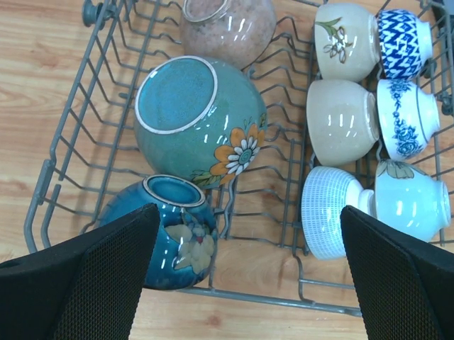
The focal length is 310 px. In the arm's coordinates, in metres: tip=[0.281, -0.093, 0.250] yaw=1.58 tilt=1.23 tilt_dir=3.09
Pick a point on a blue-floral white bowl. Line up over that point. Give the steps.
Blue-floral white bowl: pixel (408, 108)
Going straight down, the gripper lands at: (217, 247)
Error right in the image ≈ 0.216 m
Error up in the image ≈ 0.169 m
Image right, in the arm's axes = (cos(yaw), sin(yaw)) = (cos(1.58), sin(1.58)) = (-0.009, 1.000)
Image up, in the arm's axes = (-sin(yaw), cos(yaw)) = (-1.000, -0.009)
Move = error right · image right + error up · image up = 0.216 · (-0.009, 1.000) + 0.169 · (-1.000, -0.009) = (-0.171, 0.214) m
Goal = tip + move = (0.281, -0.093) + (-0.171, 0.214) = (0.110, 0.121) m
Distance to move = √((-0.171)² + 0.214²) = 0.274 m
Already lined up (within 0.02 m)? 0.274 ≥ 0.02, so no
